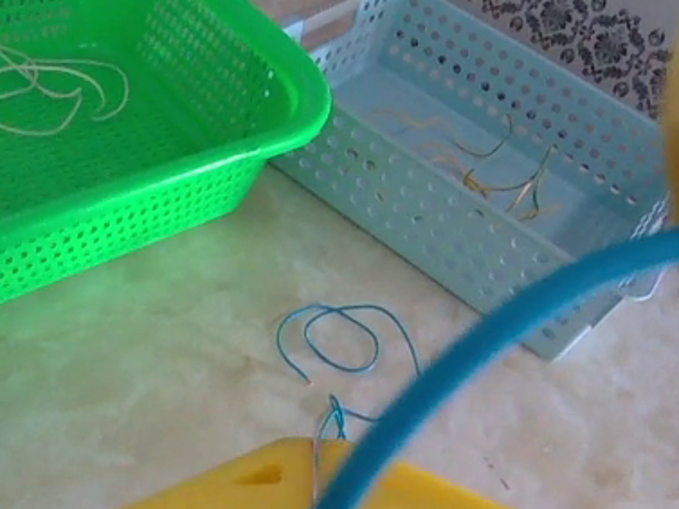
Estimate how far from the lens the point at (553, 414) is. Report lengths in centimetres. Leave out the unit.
43.4
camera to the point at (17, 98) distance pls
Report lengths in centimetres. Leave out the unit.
46.7
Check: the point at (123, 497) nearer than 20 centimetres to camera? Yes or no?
no
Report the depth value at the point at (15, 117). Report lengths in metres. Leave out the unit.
0.456
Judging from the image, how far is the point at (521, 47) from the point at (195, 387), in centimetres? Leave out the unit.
37.6
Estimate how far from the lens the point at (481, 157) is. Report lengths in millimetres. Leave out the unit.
588
